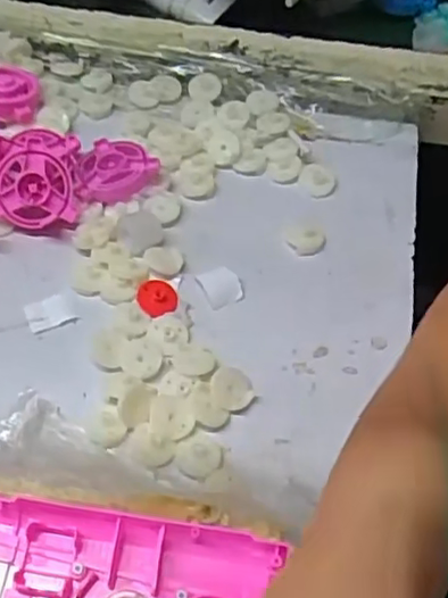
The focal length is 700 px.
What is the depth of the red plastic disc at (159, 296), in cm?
40.7
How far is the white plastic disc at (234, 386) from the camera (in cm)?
37.2
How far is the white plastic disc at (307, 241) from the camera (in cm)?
43.3
